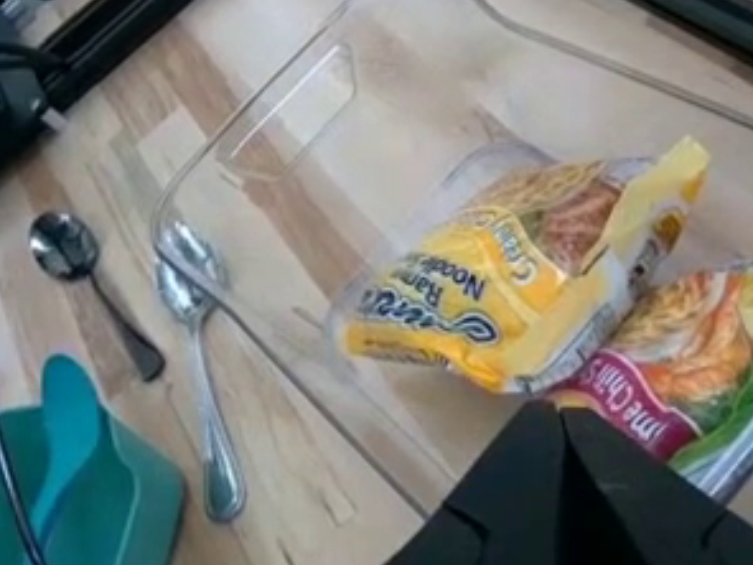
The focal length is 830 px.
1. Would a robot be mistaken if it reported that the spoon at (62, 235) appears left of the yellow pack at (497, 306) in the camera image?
no
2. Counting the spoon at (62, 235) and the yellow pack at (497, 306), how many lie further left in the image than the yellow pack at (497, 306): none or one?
one
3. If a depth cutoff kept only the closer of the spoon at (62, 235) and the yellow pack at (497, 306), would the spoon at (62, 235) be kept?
no
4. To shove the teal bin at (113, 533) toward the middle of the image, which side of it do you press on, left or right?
left
